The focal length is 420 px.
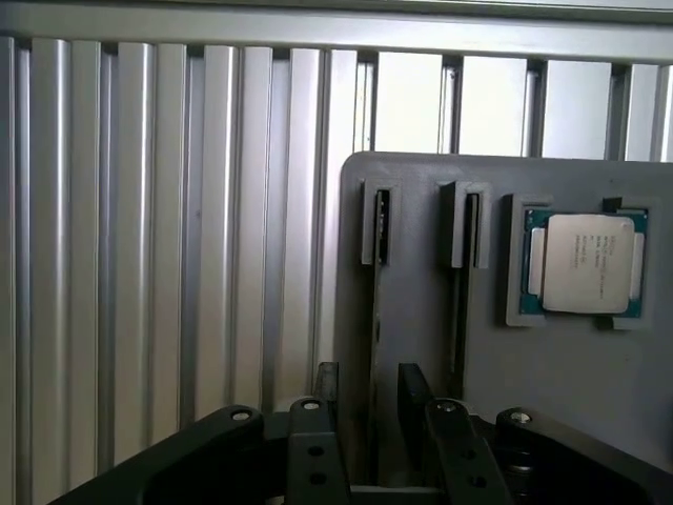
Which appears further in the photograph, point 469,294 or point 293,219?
point 293,219

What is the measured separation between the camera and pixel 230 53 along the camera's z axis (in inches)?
7.57

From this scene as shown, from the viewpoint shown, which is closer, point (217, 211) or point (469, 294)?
point (469, 294)

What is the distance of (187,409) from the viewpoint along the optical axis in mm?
201

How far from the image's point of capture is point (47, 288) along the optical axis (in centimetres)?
19.8

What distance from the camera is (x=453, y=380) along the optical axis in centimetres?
18.5

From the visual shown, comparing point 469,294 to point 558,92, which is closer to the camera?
point 469,294

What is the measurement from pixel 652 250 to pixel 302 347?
0.161m

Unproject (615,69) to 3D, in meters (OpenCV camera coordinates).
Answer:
(0.134, -0.090, 0.196)

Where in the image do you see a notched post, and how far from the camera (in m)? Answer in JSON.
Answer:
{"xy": [367, 225], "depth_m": 0.167}

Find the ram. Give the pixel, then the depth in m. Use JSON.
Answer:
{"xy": [378, 285], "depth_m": 0.162}

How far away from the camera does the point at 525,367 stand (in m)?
0.191

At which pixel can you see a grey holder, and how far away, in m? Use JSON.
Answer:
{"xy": [589, 390], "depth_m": 0.191}

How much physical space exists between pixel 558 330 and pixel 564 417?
41mm

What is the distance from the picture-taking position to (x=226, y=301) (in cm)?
19.8

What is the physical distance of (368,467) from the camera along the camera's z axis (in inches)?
7.35

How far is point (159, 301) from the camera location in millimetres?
198

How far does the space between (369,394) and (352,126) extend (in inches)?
4.83

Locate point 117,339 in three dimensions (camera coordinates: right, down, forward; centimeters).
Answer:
(-10.5, 4.0, 19.8)

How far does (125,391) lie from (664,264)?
260 mm
